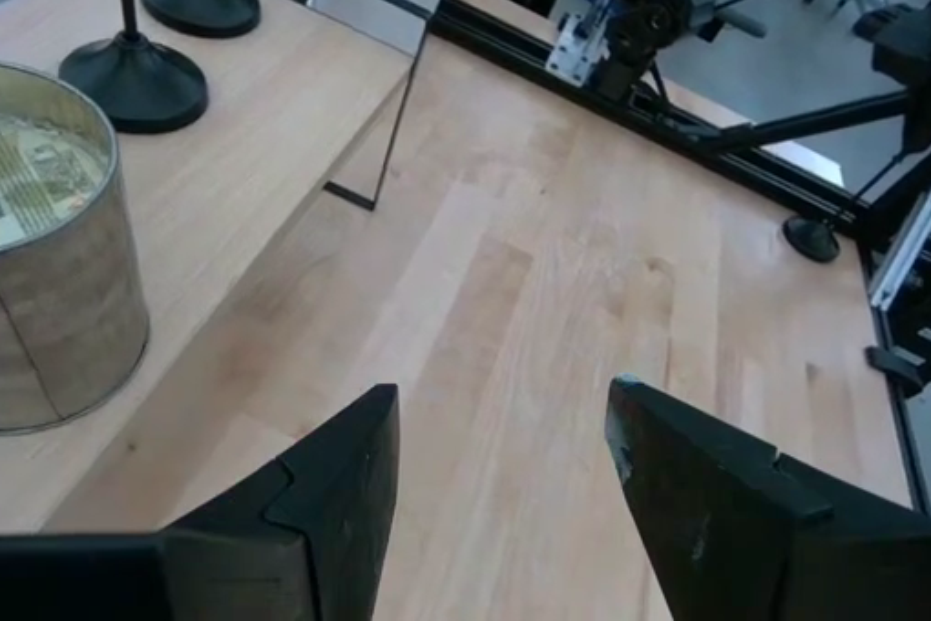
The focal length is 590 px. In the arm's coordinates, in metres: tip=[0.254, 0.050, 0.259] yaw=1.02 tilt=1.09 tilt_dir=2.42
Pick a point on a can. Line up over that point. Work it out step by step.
Can: pixel (4, 309)
Where the gripper would land: below the image
Gap right in the image ≈ -0.110 m
Gap up in the image ≈ 0.038 m
Image right, in the arm's axes = (cos(yaw), sin(yaw)) = (cos(1.02), sin(1.02)) = (0.523, 0.852)
Image up, in the arm's axes = (-sin(yaw), cos(yaw)) = (-0.852, 0.523)
Move = gap right × image right + gap up × image up = -0.110 × (0.523, 0.852) + 0.038 × (-0.852, 0.523) = (-0.090, -0.074) m
Goal = tip + move = (0.254, 0.050) + (-0.090, -0.074) = (0.164, -0.024) m
Length of the move = √((-0.090)² + (-0.074)²) = 0.117 m
Lined up to begin with (within 0.02 m)? 0.117 ≥ 0.02, so no
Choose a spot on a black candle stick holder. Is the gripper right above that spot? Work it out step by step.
Black candle stick holder: pixel (141, 81)
Where the gripper would land: below the image
Gap right in the image ≈ -0.136 m
Gap up in the image ≈ 0.213 m
Image right, in the arm's axes = (cos(yaw), sin(yaw)) = (cos(1.02), sin(1.02)) = (0.523, 0.852)
Image up, in the arm's axes = (-sin(yaw), cos(yaw)) = (-0.852, 0.523)
Move = gap right × image right + gap up × image up = -0.136 × (0.523, 0.852) + 0.213 × (-0.852, 0.523) = (-0.253, -0.004) m
Goal = tip + move = (0.254, 0.050) + (-0.253, -0.004) = (0.001, 0.046) m
Length of the move = √((-0.253)² + (-0.004)²) = 0.253 m
Lined up (within 0.02 m)? 0.253 ≥ 0.02, so no
